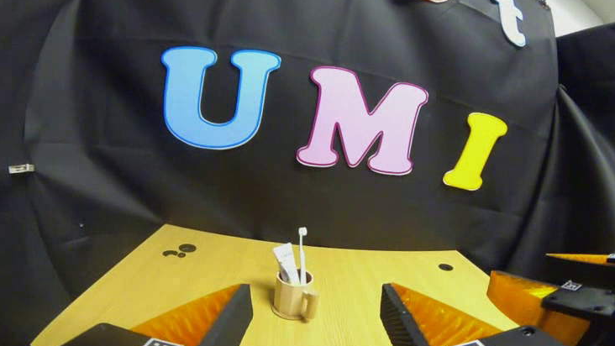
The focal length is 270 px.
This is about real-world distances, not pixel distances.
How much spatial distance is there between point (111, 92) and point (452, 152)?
1091 mm

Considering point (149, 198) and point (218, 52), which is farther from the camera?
point (149, 198)

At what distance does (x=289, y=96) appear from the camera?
0.701 metres

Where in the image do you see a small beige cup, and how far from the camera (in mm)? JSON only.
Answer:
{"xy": [294, 298], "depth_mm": 492}

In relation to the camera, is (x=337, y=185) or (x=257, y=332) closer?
(x=257, y=332)

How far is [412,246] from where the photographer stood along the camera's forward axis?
0.870 meters

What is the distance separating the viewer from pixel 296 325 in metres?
0.474

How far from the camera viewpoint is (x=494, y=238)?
0.871m

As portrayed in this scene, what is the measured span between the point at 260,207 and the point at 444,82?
726 millimetres

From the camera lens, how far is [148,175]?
0.726 metres

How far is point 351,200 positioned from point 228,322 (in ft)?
2.405

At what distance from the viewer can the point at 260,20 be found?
2.067 ft

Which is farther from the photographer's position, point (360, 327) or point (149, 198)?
point (149, 198)

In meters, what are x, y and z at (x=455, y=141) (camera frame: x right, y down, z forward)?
(0.477, -0.115, 0.769)

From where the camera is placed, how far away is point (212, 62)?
63.9 cm

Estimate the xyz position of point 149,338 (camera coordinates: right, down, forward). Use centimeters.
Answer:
(-6.3, 7.3, 7.2)

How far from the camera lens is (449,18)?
0.643 meters

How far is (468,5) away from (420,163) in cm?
67.2
